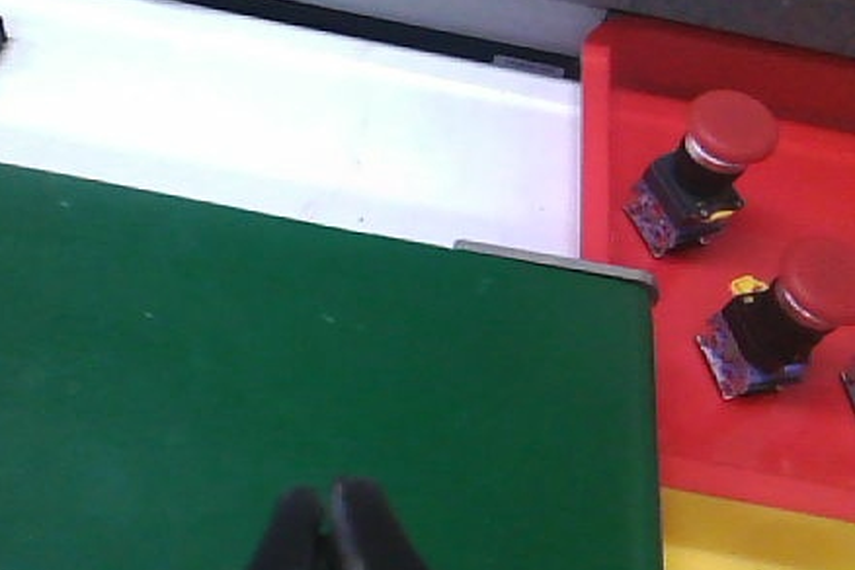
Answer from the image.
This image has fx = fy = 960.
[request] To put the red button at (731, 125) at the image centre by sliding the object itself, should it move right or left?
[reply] left
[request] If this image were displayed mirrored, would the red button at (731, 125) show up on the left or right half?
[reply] left
